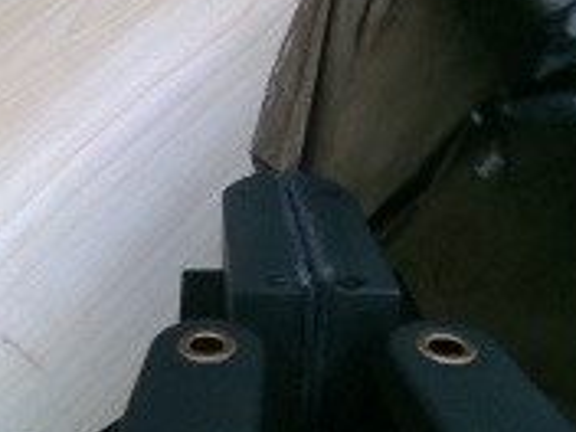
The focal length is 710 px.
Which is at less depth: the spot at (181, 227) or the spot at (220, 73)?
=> The spot at (181, 227).
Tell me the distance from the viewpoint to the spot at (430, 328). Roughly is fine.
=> 79 mm.
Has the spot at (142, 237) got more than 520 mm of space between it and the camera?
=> No.
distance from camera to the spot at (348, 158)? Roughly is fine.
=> 156 mm.
